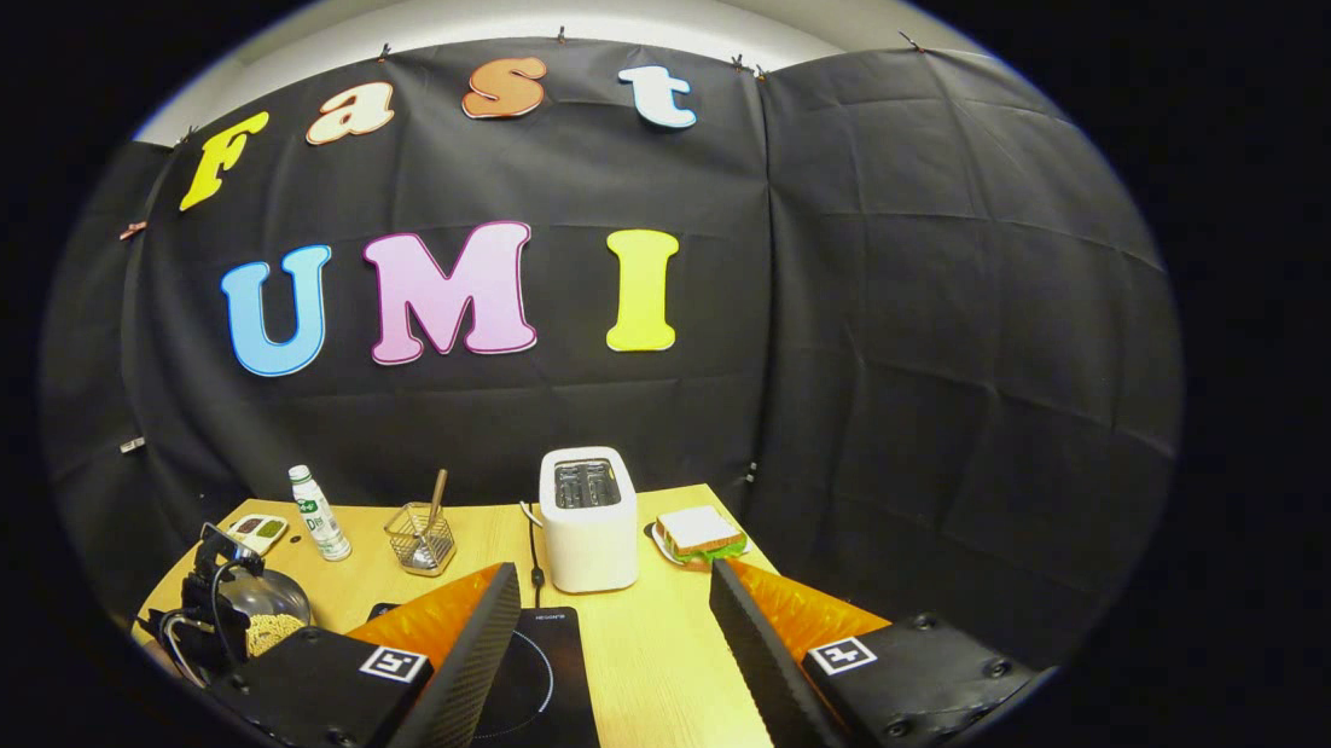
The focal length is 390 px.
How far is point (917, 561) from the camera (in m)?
0.61
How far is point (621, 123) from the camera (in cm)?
72.2
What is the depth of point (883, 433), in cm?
71.4
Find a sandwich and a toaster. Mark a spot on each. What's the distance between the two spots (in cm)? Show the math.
Sandwich: pixel (696, 529), depth ≈ 56.5 cm
Toaster: pixel (588, 517), depth ≈ 45.5 cm
Offset across the image ≈ 17.5 cm
Depth offset = 56.5 - 45.5 = 11.0 cm
Total distance = √(offset across the image² + depth offset²) = √(17.5² + 11.0²) = 20.7 cm
